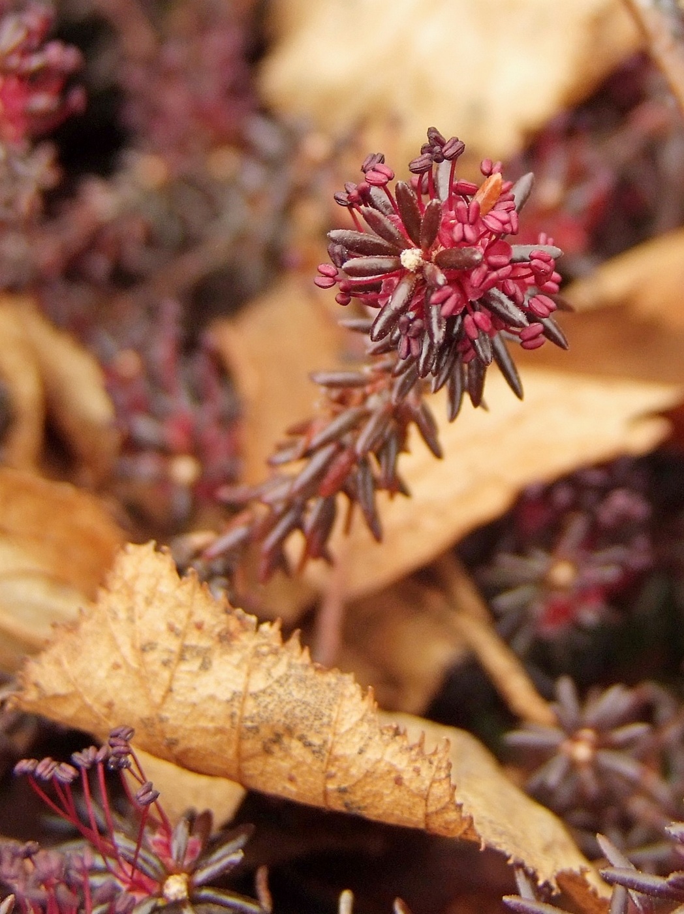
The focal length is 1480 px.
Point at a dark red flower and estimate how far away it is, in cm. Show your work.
Location: (444, 267)
Edges: (367, 158), (521, 394)
Apparent size = sqrt((521 - 367)**2 + (394 - 158)**2) = 282 px
True size ~ 1.7 cm
Distance from the camera = focal length * true size / apparent size = 1480 * 1.7 / 282 = 8.9 cm
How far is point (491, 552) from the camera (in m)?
0.134
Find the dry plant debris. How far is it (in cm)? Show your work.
Location: (273, 717)
Edges: (63, 630), (583, 859)
Apparent size = sqrt((583 - 63)**2 + (859 - 630)**2) = 568 px
True size ~ 3.7 cm
Distance from the camera = focal length * true size / apparent size = 1480 * 3.7 / 568 = 9.6 cm
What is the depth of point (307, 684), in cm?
9.4
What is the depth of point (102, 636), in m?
0.096
